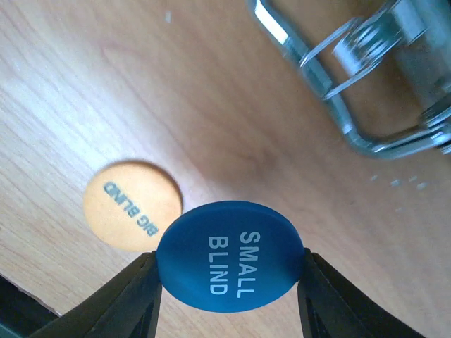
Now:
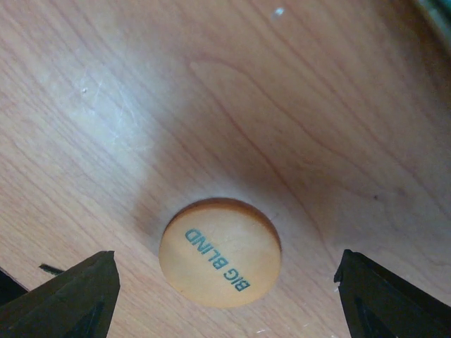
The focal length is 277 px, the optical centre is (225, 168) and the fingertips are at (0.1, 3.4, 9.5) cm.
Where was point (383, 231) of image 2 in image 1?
[257, 184]
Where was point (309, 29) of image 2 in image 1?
[189, 31]
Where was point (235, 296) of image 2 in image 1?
[147, 241]
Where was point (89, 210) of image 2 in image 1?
[21, 168]
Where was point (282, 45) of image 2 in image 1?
[171, 41]
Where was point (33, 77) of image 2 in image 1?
out of view
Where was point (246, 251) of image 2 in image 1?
[154, 200]
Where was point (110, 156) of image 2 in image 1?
[40, 122]
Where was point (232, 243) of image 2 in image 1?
[142, 194]
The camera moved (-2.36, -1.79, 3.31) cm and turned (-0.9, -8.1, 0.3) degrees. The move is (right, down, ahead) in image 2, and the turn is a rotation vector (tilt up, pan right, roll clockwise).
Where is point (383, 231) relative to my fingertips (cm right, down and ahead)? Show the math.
Same point in image 1: (257, 184)
Lens distortion: small
With the camera's turn undone = (257, 184) rotated by (0.9, 8.1, -0.3) degrees = (298, 180)
Shift in x = 298 − 383 = -85 px
Pixels from centre = 298 − 225 = 73 px
Depth = (focal length × move right − pixels from centre × move ahead) ÷ shift = (277 × (-2.36) − 73 × 3.31) ÷ (-85) = (-653.72 − 241.63) ÷ (-85) = -895.35 ÷ (-85) = 10.5 cm
Right of the camera = (x − centre x) × depth ÷ focal length = (383 − 225) × 10.5 ÷ 277 = 6.0 cm
Down from the camera = (y − centre y) × depth ÷ focal length = (231 − 168) × 10.5 ÷ 277 = 2.4 cm
From the fingertips = (right, down, depth) − fingertips = (6.0, 2.4, 10.5) − (0.1, 3.4, 9.5) = (5.9, -1.0, 1.0) cm
Between the fingers? no
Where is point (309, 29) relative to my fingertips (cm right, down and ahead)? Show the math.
Same point in image 1: (189, 31)
Lens distortion: small
With the camera's turn undone = (189, 31) rotated by (0.9, 8.1, -0.3) degrees = (228, 27)
Shift in x = 228 − 309 = -81 px
Pixels from centre = 228 − 225 = 3 px
Depth = (focal length × move right − pixels from centre × move ahead) ÷ shift = (277 × (-2.36) − 3 × 3.31) ÷ (-81) = (-653.72 − 9.93) ÷ (-81) = -663.65 ÷ (-81) = 8.2 cm
Right of the camera = (x − centre x) × depth ÷ focal length = (309 − 225) × 8.2 ÷ 277 = 2.5 cm
Down from the camera = (y − centre y) × depth ÷ focal length = (29 − 168) × 8.2 ÷ 277 = -4.1 cm
From the fingertips = (right, down, depth) − fingertips = (2.5, -4.1, 8.2) − (0.1, 3.4, 9.5) = (2.4, -7.5, -1.3) cm
Between the fingers? no
